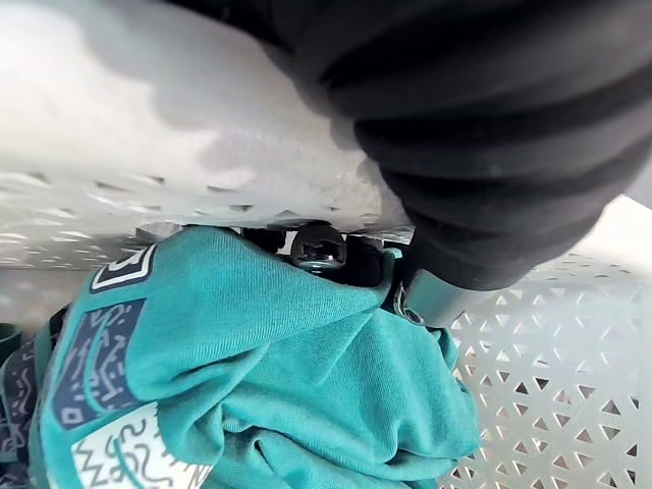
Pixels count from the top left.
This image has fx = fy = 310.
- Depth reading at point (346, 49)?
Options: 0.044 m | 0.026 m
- 0.044 m
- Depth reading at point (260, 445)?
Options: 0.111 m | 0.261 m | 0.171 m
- 0.111 m
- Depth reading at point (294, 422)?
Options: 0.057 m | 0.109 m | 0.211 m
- 0.109 m
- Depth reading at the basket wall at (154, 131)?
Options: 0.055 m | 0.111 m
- 0.055 m
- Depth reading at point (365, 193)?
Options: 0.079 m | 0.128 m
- 0.079 m
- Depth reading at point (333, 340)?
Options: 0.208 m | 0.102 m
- 0.102 m
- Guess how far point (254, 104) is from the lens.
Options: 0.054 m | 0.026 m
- 0.054 m
